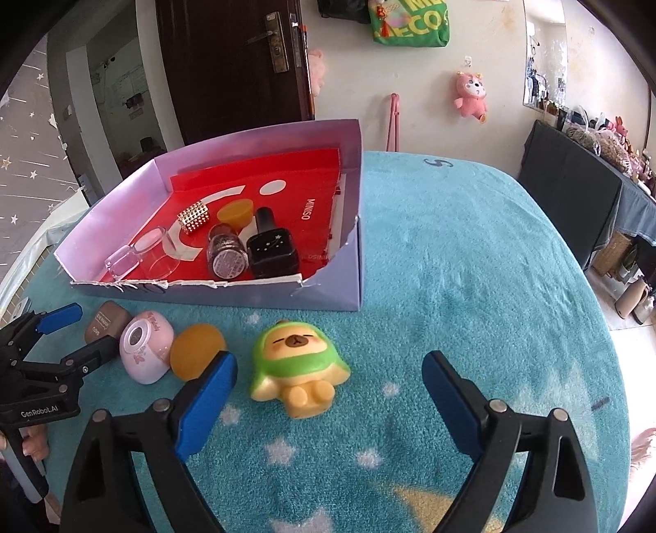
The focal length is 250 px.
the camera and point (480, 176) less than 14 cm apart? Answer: No.
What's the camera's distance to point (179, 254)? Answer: 20.9 cm.
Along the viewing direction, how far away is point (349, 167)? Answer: 27.9 cm.
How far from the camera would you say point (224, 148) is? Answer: 27.3 cm.
